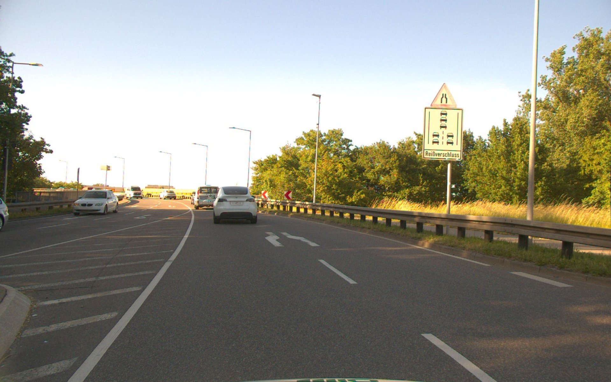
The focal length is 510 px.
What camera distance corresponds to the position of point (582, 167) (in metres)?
61.2

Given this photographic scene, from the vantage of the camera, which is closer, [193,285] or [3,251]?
[193,285]

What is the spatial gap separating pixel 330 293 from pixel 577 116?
6447 centimetres

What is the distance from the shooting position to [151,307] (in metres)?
6.77

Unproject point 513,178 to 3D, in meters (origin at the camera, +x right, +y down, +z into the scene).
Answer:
(22.01, -0.95, 55.61)

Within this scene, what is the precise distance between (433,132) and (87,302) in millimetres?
12293

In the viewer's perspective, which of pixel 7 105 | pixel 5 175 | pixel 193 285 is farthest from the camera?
pixel 5 175

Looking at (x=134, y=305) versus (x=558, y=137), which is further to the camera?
(x=558, y=137)

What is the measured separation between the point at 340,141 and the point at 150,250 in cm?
5059

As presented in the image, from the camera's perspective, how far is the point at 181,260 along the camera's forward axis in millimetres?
11083

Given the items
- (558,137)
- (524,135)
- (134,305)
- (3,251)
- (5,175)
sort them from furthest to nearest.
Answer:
(558,137) → (524,135) → (5,175) → (3,251) → (134,305)

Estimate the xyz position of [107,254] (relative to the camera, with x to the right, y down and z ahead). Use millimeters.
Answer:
(-4778, 1495, 12094)

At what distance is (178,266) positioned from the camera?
10243mm

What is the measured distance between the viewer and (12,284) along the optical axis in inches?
323

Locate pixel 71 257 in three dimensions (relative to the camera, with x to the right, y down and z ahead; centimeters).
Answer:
(-536, 148, 1152)

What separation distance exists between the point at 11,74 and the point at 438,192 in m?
51.1

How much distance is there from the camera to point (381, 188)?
224ft

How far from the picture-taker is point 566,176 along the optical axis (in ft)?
195

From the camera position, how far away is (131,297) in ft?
23.5

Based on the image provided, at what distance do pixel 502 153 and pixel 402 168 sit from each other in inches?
433

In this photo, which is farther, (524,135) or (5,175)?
(524,135)

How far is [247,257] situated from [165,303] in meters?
4.76

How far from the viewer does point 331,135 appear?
6190 cm
